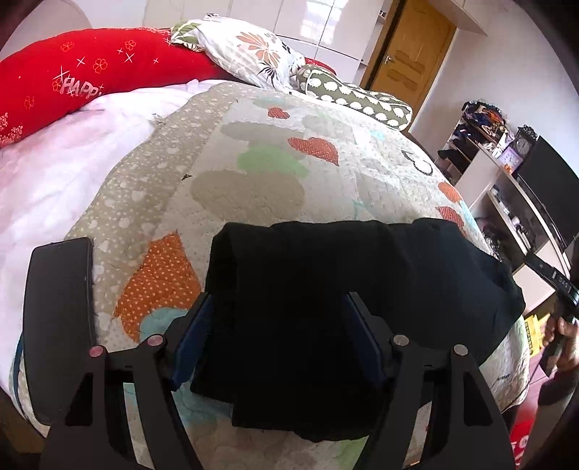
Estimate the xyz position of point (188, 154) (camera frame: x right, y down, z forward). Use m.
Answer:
(-0.117, -0.107, 0.261)

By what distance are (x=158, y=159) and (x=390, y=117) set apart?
71.5 cm

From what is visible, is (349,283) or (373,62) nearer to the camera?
(349,283)

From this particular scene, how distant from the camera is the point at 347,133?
1.433ft

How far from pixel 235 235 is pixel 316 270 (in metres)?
0.060

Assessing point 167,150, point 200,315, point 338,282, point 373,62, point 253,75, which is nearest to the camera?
point 200,315

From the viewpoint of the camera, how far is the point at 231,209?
0.714ft

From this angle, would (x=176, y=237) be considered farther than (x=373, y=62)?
No

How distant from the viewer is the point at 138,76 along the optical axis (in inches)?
14.32

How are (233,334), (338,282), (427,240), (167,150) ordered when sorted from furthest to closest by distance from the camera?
(167,150) > (427,240) > (338,282) > (233,334)

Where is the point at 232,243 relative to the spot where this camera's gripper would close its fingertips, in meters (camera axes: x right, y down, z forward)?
(-0.030, -0.030, 0.013)

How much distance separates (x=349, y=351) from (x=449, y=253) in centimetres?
18.1

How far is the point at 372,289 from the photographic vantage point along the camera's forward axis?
0.514ft

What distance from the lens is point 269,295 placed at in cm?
13.5

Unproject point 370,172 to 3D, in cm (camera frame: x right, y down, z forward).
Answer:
(15.9, -11.1, 35.1)

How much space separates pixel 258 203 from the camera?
23.2 cm

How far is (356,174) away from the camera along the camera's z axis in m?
0.332

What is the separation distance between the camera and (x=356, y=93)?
57.8 centimetres

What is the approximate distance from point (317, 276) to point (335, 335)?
4.2 cm

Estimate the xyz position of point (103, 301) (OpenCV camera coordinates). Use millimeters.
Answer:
(-132, 49, 125)

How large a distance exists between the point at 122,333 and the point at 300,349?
0.398 feet

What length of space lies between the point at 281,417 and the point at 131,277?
5.70 inches

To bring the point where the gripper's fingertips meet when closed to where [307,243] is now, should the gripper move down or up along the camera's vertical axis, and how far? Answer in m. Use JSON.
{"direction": "up", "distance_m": 0.030}

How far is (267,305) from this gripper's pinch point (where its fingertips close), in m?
0.010

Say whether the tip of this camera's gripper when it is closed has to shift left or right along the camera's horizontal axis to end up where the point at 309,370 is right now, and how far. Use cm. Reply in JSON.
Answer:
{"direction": "right", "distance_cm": 1.9}

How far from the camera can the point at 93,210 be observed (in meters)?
0.171

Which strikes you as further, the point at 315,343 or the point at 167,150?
the point at 167,150
